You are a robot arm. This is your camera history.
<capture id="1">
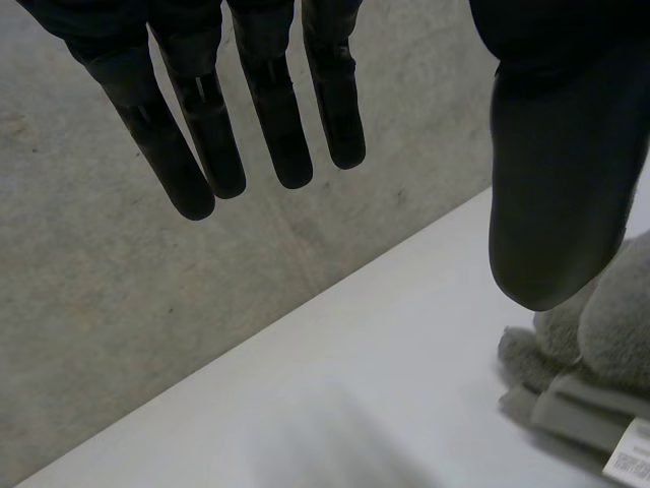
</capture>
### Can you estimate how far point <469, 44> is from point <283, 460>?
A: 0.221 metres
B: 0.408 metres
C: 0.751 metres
C

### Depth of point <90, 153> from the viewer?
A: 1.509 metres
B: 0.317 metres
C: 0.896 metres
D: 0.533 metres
D

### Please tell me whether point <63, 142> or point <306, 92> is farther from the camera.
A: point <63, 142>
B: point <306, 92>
B

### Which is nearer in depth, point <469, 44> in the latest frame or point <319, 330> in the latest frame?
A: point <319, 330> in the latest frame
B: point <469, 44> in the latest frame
A

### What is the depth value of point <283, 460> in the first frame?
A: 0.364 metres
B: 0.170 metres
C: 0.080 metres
A

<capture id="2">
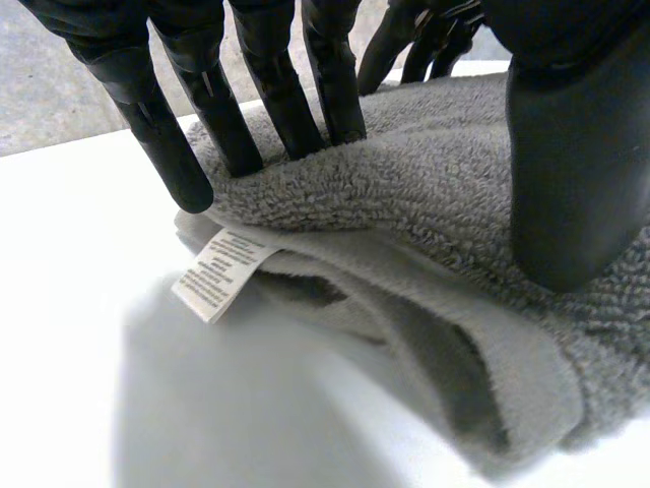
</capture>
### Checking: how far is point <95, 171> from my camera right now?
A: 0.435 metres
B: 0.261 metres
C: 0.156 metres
A

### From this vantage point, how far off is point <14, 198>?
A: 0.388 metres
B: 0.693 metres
A

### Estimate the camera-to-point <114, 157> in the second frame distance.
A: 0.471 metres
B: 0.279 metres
A

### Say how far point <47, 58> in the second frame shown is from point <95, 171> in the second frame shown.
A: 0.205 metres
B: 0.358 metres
A

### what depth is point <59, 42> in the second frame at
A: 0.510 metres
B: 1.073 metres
A

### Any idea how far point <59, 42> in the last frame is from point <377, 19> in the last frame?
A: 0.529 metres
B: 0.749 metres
A

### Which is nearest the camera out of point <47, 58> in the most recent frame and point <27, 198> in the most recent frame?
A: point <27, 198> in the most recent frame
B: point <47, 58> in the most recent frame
A

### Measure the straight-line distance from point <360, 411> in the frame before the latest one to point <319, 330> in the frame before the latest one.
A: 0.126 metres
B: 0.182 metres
B

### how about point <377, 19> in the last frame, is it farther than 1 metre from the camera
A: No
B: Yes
A

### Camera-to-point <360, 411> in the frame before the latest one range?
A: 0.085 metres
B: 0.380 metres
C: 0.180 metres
B

